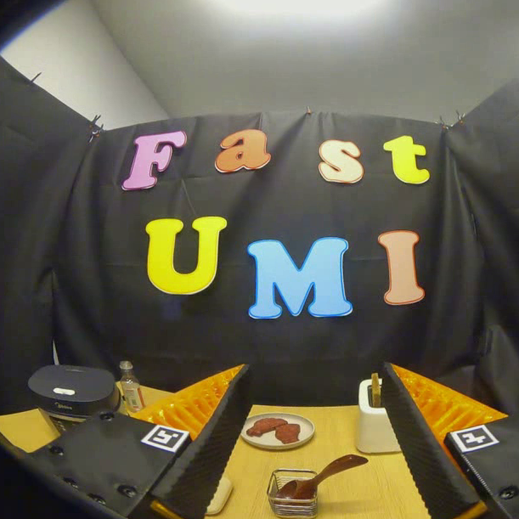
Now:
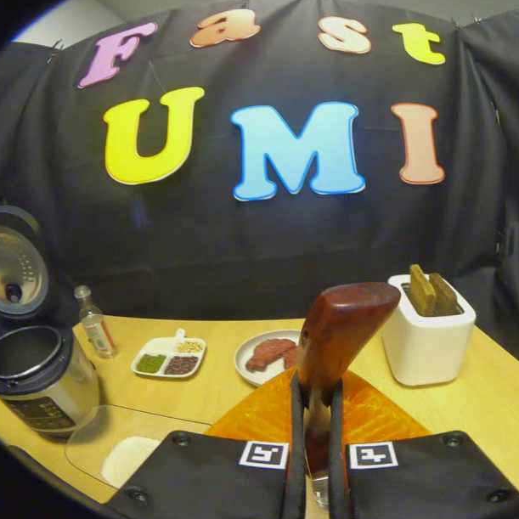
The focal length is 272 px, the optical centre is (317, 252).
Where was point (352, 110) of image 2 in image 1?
[344, 245]
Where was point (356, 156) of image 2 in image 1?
[345, 286]
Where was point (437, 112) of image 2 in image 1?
[418, 235]
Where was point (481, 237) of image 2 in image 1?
[461, 340]
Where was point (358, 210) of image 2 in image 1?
[347, 328]
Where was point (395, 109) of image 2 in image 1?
[381, 238]
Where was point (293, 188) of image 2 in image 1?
[295, 312]
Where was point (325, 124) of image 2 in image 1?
[321, 258]
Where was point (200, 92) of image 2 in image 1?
[223, 222]
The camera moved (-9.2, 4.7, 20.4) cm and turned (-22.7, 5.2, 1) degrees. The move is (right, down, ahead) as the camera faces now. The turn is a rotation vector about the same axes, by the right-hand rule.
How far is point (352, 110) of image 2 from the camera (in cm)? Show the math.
In image 1: (344, 245)
Lens distortion: too large to triangulate
Estimated depth ~ 68.2 cm
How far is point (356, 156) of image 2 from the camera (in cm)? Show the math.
In image 1: (345, 286)
Lens distortion: too large to triangulate
Estimated depth ~ 71.9 cm
